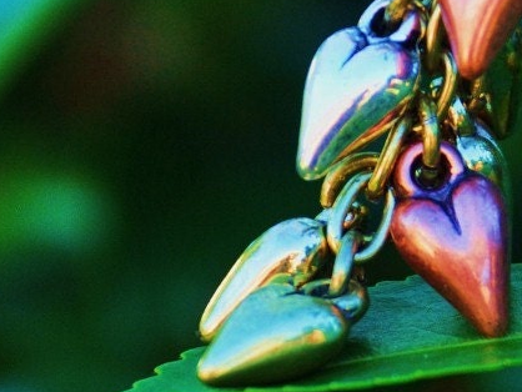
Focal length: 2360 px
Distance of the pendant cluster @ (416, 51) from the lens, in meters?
0.14 metres
